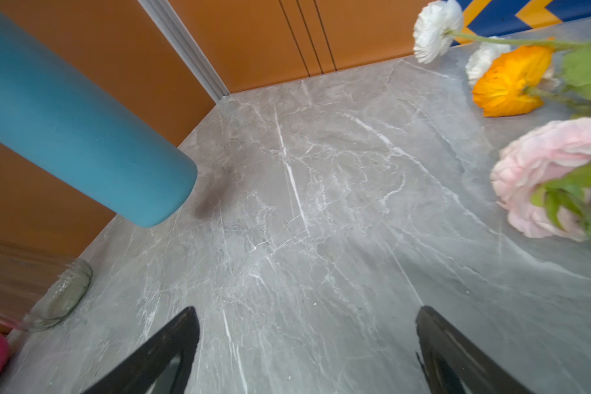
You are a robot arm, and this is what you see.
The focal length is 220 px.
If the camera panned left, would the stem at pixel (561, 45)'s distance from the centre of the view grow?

Yes.

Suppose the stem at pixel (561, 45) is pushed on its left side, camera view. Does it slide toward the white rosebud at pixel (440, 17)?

No.

